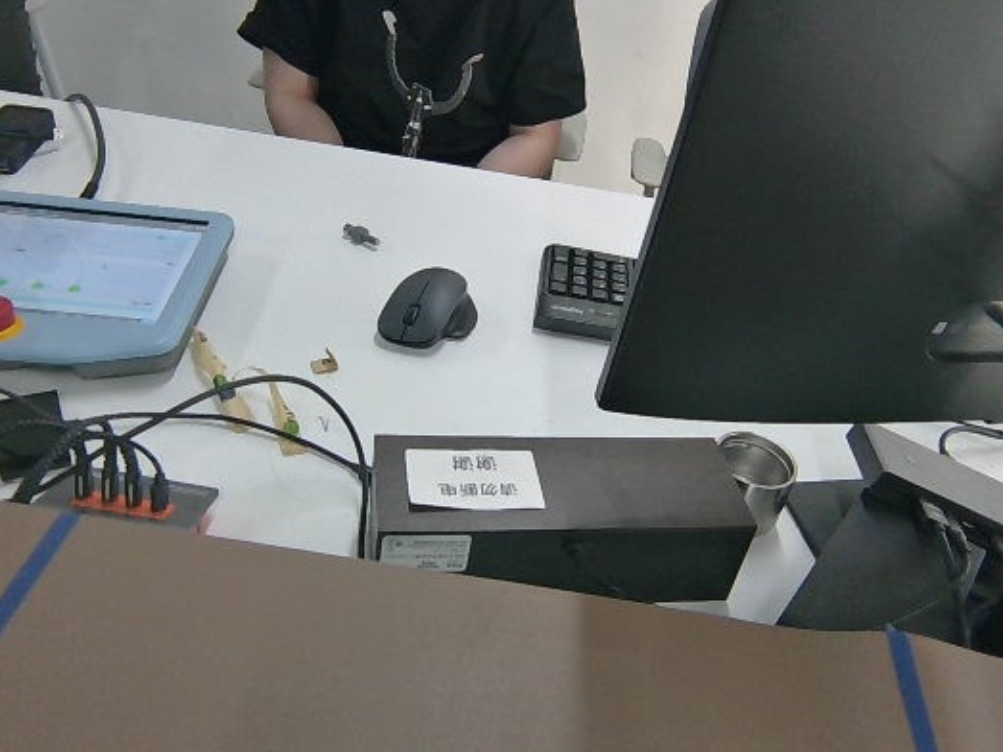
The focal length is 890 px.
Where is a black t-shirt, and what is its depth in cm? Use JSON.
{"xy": [493, 0], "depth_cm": 131.9}
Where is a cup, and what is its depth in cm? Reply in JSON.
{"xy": [762, 467], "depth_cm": 62.3}
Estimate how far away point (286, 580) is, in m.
0.407
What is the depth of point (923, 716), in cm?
39.3
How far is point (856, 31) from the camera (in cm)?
36.3
